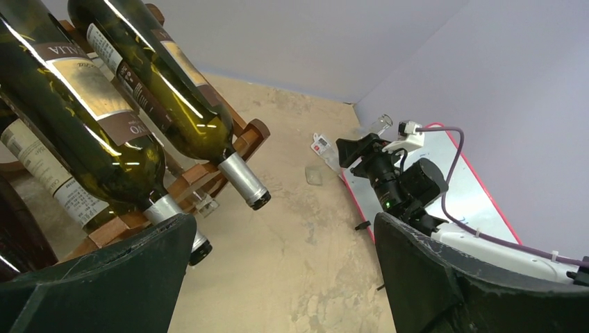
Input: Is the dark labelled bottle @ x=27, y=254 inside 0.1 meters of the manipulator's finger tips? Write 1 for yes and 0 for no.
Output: 0
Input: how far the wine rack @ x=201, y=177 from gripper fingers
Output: About 0.191 meters
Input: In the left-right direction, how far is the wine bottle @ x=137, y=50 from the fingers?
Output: 0.154 meters to the left
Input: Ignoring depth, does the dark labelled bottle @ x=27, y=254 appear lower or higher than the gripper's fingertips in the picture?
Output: Lower
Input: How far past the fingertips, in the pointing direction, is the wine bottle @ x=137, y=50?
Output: About 0.208 meters
